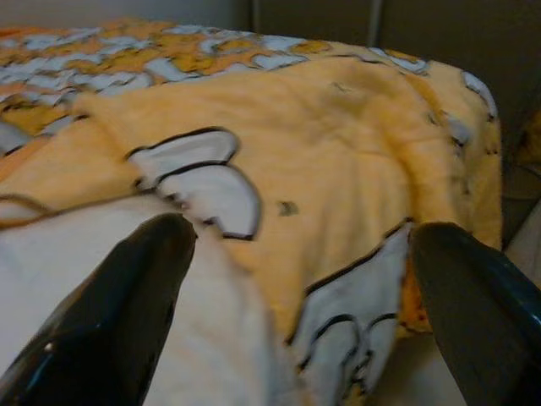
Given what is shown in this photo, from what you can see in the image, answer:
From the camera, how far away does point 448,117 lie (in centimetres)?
51.7

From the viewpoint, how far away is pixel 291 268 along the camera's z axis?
0.920 feet

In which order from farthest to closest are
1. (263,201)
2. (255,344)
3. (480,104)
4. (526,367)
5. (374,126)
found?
1. (480,104)
2. (374,126)
3. (263,201)
4. (255,344)
5. (526,367)

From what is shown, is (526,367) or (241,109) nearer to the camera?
(526,367)

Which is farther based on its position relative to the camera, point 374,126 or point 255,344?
point 374,126

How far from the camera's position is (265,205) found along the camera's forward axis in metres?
0.319

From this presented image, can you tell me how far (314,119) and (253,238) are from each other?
192 mm

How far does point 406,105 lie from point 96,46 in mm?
812

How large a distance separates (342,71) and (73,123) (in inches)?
13.43

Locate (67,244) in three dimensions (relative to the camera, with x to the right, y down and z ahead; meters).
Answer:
(-0.181, 0.034, 0.305)

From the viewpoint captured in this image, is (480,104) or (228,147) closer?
(228,147)

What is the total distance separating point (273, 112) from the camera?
40.3cm

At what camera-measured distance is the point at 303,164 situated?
1.216 ft

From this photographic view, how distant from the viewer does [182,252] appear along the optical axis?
0.097 meters

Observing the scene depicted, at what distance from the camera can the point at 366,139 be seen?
17.19 inches

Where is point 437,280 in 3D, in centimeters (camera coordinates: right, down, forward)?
(4.2, 1.9, 8.7)

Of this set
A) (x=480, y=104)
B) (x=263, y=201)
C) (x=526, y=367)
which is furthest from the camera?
(x=480, y=104)

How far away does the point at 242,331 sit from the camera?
26.1 cm

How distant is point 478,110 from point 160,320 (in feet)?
2.331

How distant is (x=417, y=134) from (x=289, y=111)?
6.31 inches

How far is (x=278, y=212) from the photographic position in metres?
0.314

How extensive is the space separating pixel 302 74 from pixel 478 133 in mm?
345

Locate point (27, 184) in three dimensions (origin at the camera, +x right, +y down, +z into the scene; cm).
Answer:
(-24.1, -2.0, 33.9)
